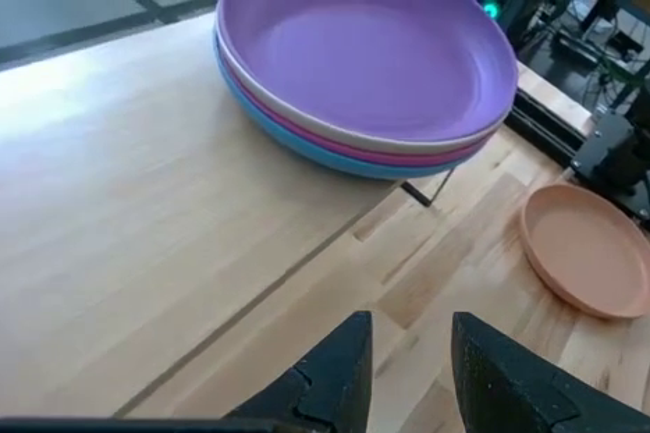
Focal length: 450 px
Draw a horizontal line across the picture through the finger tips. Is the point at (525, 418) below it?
Yes.
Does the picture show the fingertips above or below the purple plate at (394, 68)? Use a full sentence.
In the picture, the fingertips are below the purple plate at (394, 68).
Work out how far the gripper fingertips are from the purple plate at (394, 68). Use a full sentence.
The gap between the jaw tips and the purple plate at (394, 68) is about 25.6 cm.
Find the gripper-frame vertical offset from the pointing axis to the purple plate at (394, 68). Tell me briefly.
Move the gripper 7.0 cm up.
